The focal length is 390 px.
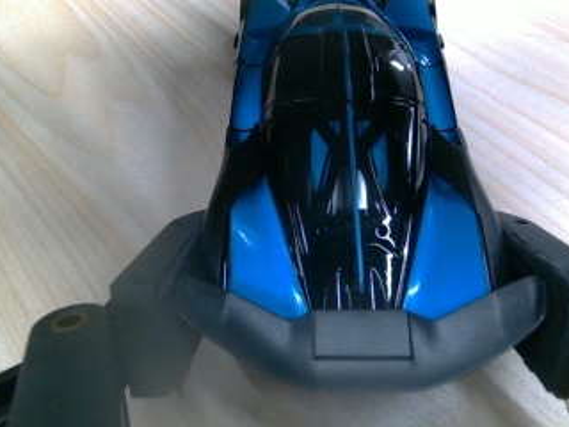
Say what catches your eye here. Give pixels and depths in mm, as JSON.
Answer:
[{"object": "glossy blue-and-black toy car", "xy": [347, 168], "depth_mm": 72}]

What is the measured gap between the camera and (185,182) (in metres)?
0.124

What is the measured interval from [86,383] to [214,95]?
0.372 feet

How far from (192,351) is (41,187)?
8.3 centimetres

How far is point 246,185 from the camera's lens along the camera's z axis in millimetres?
76

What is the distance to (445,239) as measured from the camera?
0.068 metres

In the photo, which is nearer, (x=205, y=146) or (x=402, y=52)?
(x=402, y=52)

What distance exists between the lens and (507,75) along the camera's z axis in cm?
14.0

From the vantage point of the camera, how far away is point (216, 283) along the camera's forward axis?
6.8cm

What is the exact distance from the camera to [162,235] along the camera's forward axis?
0.081 m

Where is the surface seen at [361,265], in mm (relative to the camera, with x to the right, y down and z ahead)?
(13, 9, 66)

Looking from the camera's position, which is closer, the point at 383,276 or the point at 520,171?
the point at 383,276

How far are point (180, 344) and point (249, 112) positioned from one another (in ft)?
0.172

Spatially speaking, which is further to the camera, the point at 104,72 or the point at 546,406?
the point at 104,72

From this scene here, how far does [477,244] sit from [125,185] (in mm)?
103

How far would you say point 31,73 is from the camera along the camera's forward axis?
0.156 meters

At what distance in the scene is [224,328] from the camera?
62 millimetres

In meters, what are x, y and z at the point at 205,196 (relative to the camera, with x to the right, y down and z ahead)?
(-0.024, -0.005, 0.121)
